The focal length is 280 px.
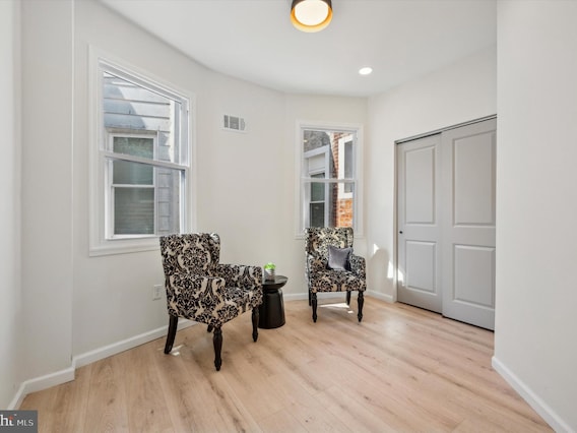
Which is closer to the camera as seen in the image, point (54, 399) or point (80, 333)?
point (54, 399)

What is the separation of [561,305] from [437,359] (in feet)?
3.36

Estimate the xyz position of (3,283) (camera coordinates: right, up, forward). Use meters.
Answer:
(-1.47, -0.34, 1.48)

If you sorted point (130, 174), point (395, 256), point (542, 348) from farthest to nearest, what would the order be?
point (395, 256)
point (130, 174)
point (542, 348)

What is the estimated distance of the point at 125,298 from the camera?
2367mm

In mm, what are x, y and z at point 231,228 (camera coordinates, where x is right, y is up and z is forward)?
(-661, -135, 3278)

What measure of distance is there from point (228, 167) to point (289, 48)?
1.37 m

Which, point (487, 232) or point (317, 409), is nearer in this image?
point (317, 409)

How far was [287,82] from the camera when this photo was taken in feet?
11.1

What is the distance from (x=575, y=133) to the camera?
134 centimetres

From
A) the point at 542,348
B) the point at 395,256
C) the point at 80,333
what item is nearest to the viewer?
the point at 542,348

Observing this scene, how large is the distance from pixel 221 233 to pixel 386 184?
217 cm

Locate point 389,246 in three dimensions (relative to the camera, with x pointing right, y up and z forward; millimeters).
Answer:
(1306, -385, 3617)

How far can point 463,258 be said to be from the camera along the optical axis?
2927 mm

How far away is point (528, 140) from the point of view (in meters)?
1.67

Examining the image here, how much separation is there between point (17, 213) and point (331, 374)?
222 centimetres

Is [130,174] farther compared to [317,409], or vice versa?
[130,174]

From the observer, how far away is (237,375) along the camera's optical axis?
197cm

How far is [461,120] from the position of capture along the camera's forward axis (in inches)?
114

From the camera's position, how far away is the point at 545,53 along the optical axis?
1.54 metres

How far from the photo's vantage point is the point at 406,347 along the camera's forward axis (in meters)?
2.39

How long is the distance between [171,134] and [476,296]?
3481mm

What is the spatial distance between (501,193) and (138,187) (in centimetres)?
290
